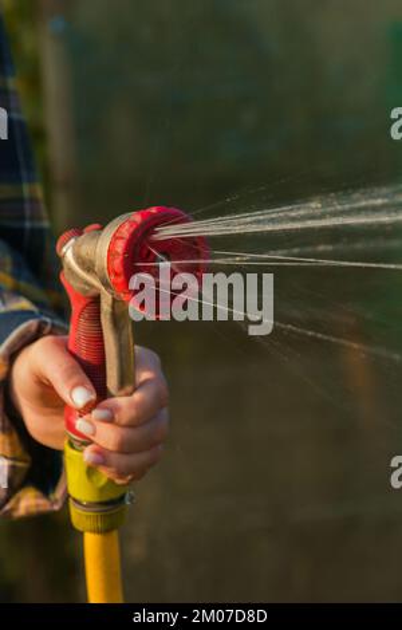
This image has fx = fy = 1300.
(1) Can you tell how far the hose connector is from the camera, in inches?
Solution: ~30.1 inches
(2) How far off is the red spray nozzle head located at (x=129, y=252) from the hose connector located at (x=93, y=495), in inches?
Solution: ~7.0 inches
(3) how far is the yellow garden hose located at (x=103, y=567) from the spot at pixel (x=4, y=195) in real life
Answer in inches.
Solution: ~12.0 inches
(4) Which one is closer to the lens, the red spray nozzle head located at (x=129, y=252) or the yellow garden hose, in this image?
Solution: The red spray nozzle head
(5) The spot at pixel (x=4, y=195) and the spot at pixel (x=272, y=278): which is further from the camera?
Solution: The spot at pixel (x=4, y=195)
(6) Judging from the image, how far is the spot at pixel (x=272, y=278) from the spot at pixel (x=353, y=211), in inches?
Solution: ~2.4 inches
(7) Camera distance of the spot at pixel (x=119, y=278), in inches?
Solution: ~26.2 inches
